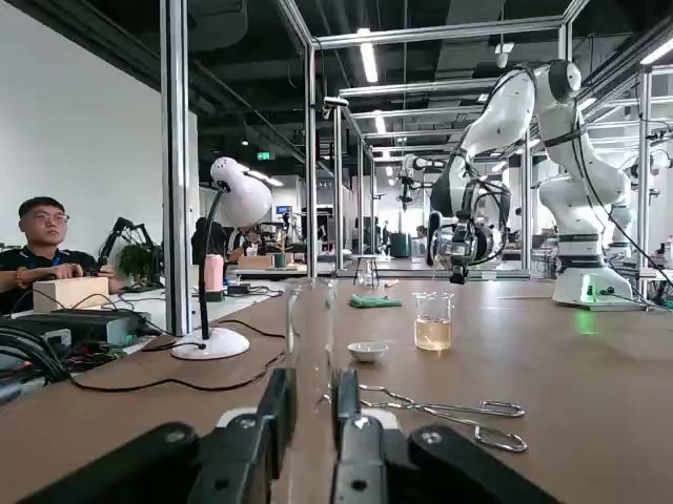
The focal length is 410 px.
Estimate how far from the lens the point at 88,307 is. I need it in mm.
1337 mm

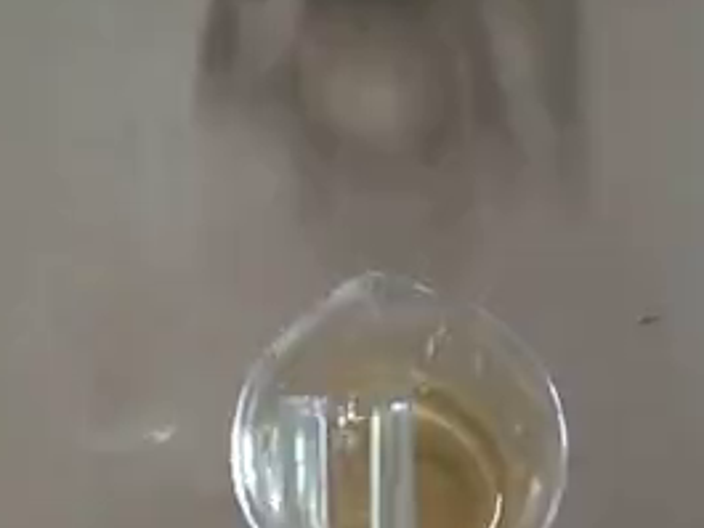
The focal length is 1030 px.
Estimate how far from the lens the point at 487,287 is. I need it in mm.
358 mm

